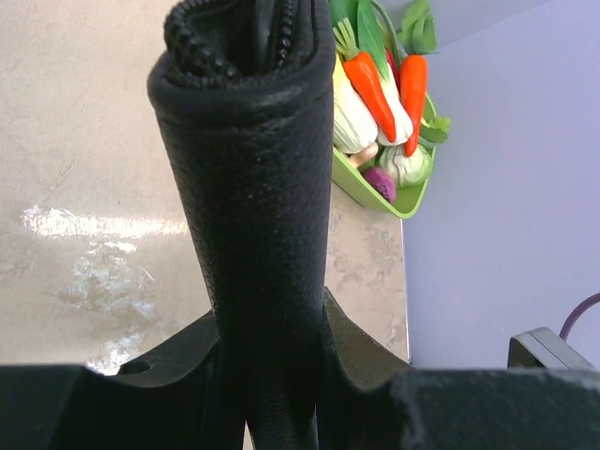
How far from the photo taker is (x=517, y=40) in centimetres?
70.4

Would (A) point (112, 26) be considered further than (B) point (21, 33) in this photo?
Yes

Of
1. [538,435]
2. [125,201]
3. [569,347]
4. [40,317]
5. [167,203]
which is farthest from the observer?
[167,203]

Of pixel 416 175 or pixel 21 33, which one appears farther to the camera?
pixel 416 175

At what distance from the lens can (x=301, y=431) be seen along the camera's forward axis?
108mm

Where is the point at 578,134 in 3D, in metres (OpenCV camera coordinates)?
(0.463, -0.150, 0.634)

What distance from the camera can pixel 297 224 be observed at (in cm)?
6.8

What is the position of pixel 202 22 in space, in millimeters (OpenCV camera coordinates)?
(-16, -33, 63)

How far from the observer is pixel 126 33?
45.6 centimetres

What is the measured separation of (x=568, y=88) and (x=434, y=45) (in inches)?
9.39

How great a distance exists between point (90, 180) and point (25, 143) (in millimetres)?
66

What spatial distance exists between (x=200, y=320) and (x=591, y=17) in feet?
2.650

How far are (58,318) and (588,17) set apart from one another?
868mm

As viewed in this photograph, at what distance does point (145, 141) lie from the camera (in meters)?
0.462

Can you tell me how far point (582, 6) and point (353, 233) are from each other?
53.3 centimetres

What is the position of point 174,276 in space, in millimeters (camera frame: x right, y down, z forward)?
(-152, 63, 475)

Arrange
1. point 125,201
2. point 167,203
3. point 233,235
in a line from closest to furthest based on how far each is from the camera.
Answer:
point 233,235
point 125,201
point 167,203

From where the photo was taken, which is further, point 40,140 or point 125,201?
point 125,201

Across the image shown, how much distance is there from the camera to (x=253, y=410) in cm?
10.2

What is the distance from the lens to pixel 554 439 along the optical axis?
3.0 centimetres

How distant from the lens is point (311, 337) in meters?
0.092

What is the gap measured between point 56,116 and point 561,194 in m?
0.741

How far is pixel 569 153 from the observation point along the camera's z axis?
2.108 ft
